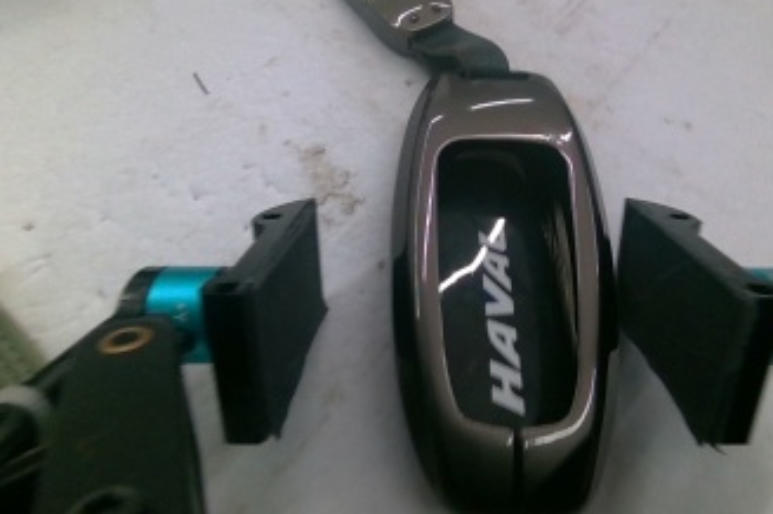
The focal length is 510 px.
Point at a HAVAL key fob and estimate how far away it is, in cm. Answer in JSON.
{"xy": [503, 248], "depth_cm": 8.8}
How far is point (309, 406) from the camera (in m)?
0.10
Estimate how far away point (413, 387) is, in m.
0.08
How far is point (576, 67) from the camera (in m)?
0.14
